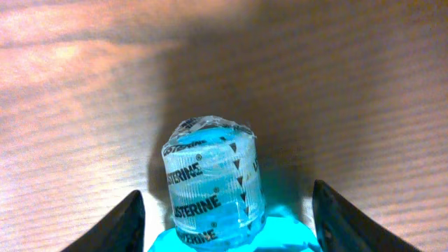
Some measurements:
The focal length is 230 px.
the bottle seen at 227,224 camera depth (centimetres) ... 7.4
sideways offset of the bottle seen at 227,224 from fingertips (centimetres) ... 0.2 to the right
